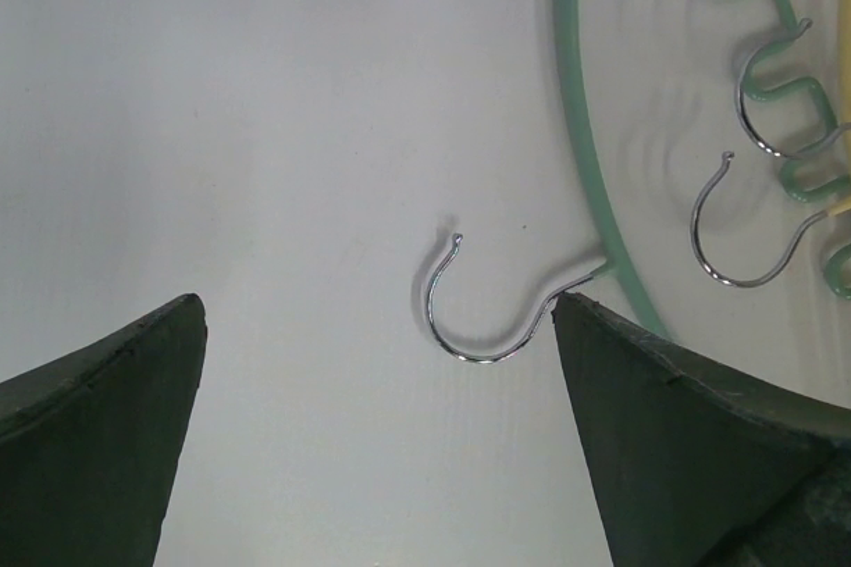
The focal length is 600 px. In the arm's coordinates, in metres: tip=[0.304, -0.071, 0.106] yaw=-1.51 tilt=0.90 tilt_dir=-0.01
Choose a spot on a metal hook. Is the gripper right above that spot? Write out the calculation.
Metal hook: at (819, 216)
Spot straight below the gripper: (363, 281)
Error right in the picture ≈ 0.188 m
Error up in the picture ≈ 0.027 m
Picture right, in the arm's axes = (cos(yaw), sin(yaw)) = (cos(-1.51), sin(-1.51)) = (0.061, -0.998)
Picture up, in the arm's axes = (-sin(yaw), cos(yaw)) = (0.998, 0.061)
Move = error right · picture right + error up · picture up = 0.188 · (0.061, -0.998) + 0.027 · (0.998, 0.061) = (0.038, -0.186) m
Goal = tip + move = (0.304, -0.071) + (0.038, -0.186) = (0.342, -0.257) m
Length of the move = √(0.038² + (-0.186)²) = 0.190 m
Lined up (within 0.02 m)? 0.190 ≥ 0.02, so no
